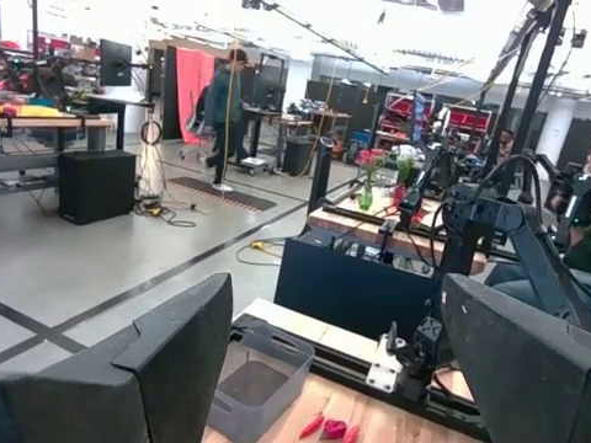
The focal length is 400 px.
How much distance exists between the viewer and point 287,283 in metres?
1.956

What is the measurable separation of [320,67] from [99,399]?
566.3 cm

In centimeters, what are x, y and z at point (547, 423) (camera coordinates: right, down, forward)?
(4.3, 3.4, 6.6)

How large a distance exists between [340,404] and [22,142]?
373.7 cm

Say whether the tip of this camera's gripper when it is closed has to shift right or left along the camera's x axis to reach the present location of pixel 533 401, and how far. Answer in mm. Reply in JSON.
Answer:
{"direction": "right", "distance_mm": 30}

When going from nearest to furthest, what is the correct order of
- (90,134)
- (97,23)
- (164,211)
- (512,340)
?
(512,340) → (90,134) → (164,211) → (97,23)

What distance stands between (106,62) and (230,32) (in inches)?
83.79

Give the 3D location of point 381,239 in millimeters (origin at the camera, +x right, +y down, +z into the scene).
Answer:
(374, 78, 1733)

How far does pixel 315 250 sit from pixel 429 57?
4104 mm

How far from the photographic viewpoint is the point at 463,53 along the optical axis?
481.6 cm

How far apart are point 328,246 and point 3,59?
3282 millimetres

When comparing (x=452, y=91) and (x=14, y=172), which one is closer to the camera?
(x=14, y=172)

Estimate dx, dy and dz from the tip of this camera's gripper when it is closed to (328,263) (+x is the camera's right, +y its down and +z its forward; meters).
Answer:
(0.139, 0.176, 1.730)

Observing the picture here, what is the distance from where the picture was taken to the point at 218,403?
589mm

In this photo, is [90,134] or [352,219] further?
[90,134]

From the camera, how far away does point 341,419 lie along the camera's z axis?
67.1 centimetres

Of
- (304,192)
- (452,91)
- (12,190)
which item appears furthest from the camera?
(304,192)

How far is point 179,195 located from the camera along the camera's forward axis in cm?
467.7

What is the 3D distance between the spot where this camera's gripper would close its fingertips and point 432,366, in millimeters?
659

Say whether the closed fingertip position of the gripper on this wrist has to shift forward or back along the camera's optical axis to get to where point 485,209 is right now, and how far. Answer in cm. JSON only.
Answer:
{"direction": "forward", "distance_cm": 46.1}

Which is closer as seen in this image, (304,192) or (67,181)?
(67,181)

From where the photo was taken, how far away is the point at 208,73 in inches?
203.19

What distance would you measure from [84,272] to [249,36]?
393.0cm

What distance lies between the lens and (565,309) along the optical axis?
49.1cm

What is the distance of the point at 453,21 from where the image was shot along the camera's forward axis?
4.737m

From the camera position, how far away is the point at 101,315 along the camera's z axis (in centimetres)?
230.3

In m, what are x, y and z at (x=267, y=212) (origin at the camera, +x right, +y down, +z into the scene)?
(-0.317, -0.106, 4.623)
